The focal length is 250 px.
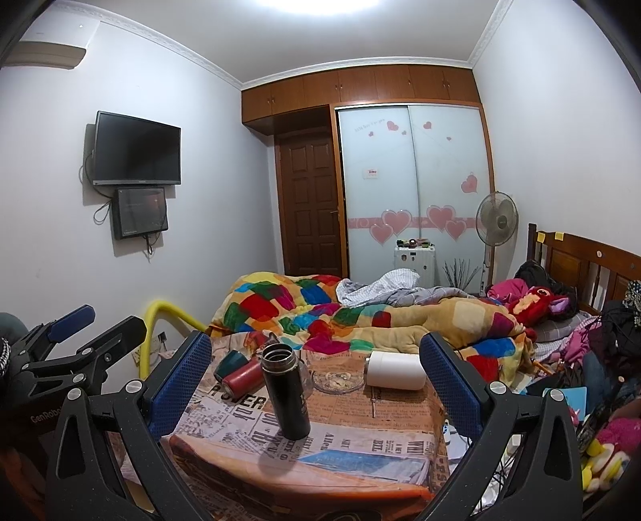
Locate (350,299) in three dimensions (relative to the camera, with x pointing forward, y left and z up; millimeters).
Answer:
(1247, -192, -172)

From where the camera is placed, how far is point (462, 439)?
1.462ft

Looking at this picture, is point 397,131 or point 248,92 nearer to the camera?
point 397,131

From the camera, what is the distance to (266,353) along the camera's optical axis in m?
0.380

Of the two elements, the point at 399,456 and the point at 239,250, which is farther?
the point at 239,250

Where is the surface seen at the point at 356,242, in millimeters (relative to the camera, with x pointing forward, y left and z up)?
(2392, -431, 226)

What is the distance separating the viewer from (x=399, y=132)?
2.013 meters

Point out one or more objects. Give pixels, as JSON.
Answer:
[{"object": "glass dish", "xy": [339, 380]}]

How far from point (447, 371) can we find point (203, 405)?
59.8 cm

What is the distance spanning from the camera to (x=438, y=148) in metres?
1.932

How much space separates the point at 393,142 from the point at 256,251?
6.167 feet

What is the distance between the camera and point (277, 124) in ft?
8.355

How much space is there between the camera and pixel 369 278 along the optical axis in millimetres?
2417

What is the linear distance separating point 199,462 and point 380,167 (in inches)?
94.83

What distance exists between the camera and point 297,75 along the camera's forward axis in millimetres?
2065

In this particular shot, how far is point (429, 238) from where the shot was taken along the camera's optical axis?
2159 millimetres

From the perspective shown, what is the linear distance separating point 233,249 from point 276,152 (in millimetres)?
1497

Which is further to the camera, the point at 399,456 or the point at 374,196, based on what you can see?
the point at 374,196
